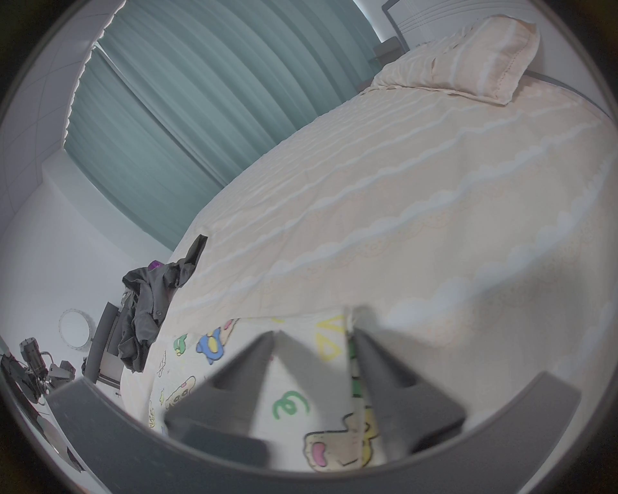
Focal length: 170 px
Question: I'd like to know the distance between the spot at pixel (367,160) and the spot at pixel (281,168). (in cm) Leave out the unit.
Answer: 30.7

Question: Depth estimate for the spot at pixel (256,326), please. (in cm) Leave out the unit.
Answer: 8.8

Question: Give me the range from the camera to the spot at pixel (281,168). (in cm) Leave out the unit.
Answer: 45.2

Question: So how far is the spot at pixel (388,124) from the spot at pixel (178,232) in cm? Leave out the unit.
Answer: 240.1

Question: whats closer to the camera the spot at pixel (428,146) or the spot at pixel (388,124)
Answer: spot at pixel (428,146)

Question: The spot at pixel (367,160) vs the spot at pixel (178,232), which is nearer the lens?
Answer: spot at pixel (367,160)

Question: distance from camera to the spot at pixel (287,257) in cm? Leave out the unit.
Answer: 18.5

